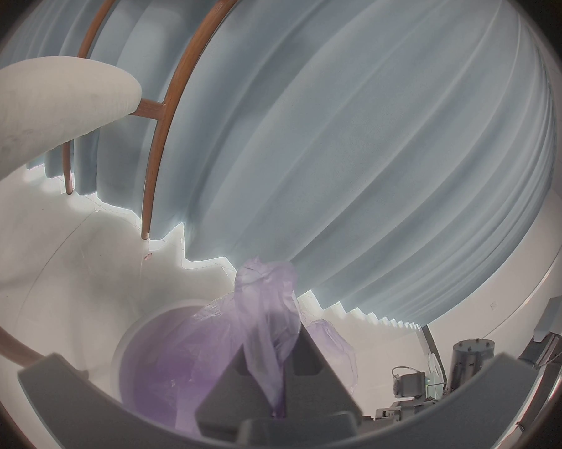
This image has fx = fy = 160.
Camera-to-point at (321, 125) range? No need to be exact. Use a full sentence.
Answer:
The point at (321, 125) sits 31 centimeters from the camera.
Give me the depth of the point at (157, 198). No need to be exact. Use a full sentence.
Answer:
The camera sees the point at (157, 198) at a depth of 32 centimeters.
Taking the point at (346, 177) as the reference, how far behind it is the point at (405, 223) in depth? No need to be exact. Use a full sentence.
Answer:
In this image, the point at (405, 223) is behind the point at (346, 177) by roughly 16 centimeters.
Please determine how far apart the point at (405, 223) and the point at (322, 105) are. No need to be exact. Use a full sentence.
Answer:
The Euclidean distance from the point at (405, 223) to the point at (322, 105) measures 45 centimeters.
